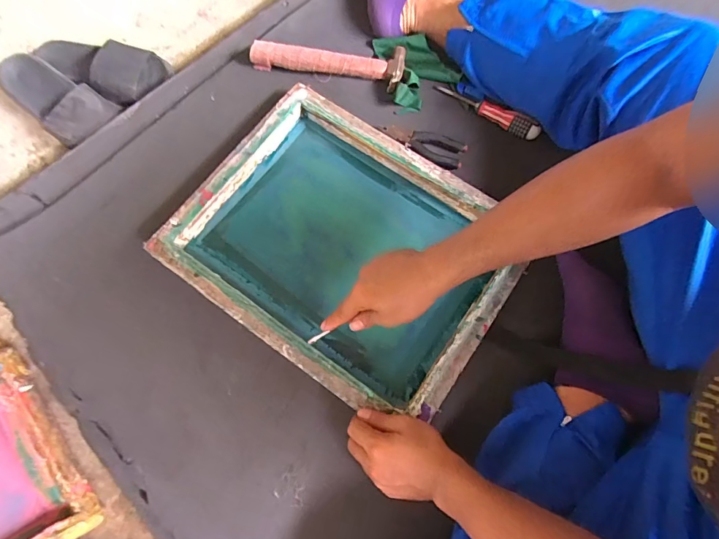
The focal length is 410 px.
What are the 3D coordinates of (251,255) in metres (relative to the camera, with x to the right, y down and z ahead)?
(-0.162, -0.020, 0.622)

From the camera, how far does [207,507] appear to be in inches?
20.12

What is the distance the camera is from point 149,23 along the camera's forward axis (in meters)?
0.819

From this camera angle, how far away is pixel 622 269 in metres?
0.584

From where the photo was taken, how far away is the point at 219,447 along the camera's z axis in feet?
1.773

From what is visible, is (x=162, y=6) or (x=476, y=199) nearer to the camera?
(x=476, y=199)

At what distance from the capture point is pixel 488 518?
40.0 cm

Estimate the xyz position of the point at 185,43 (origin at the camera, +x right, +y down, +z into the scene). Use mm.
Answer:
(-340, -443, 811)

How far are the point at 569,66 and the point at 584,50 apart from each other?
2.6cm

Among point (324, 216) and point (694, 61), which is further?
point (324, 216)

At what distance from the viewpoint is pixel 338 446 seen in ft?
1.815

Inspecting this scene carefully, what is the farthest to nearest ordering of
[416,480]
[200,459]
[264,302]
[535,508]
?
[264,302] → [200,459] → [416,480] → [535,508]

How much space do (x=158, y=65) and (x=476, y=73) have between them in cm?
56.7

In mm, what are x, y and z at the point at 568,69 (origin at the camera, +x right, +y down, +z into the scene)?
(288, -275, 570)

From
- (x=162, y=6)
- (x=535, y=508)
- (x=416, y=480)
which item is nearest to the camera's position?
(x=535, y=508)

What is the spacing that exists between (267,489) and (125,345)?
281 millimetres

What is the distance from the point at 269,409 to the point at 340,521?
0.167 metres

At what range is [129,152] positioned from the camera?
66.1 cm

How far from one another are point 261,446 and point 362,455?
142mm

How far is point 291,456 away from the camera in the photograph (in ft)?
1.788

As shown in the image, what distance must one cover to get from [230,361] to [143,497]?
0.611ft

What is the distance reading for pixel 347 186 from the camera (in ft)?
2.167

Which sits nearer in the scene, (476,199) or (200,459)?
(200,459)
